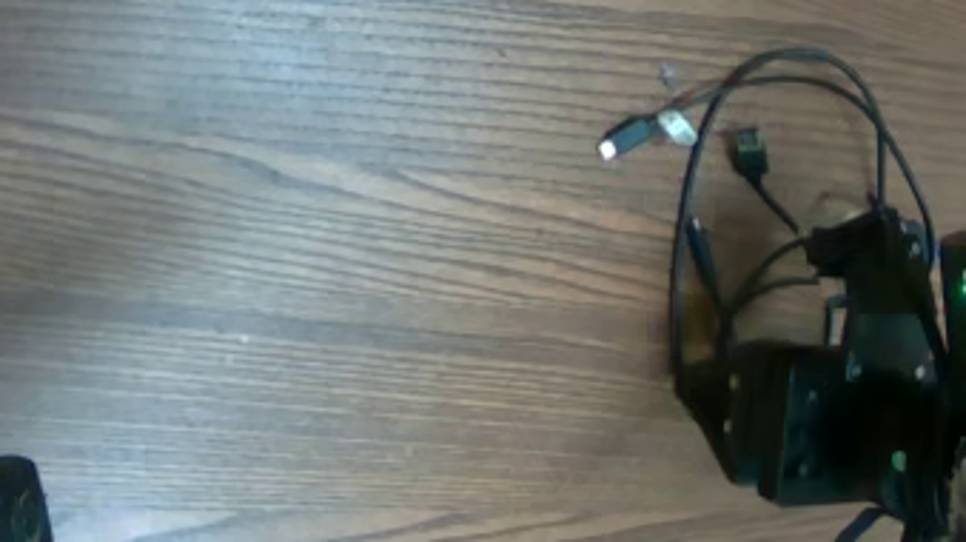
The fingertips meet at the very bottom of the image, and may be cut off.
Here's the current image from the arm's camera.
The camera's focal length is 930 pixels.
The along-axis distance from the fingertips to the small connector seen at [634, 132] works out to 37 cm.
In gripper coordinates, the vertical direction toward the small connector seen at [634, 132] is down.
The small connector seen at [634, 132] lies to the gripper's right.
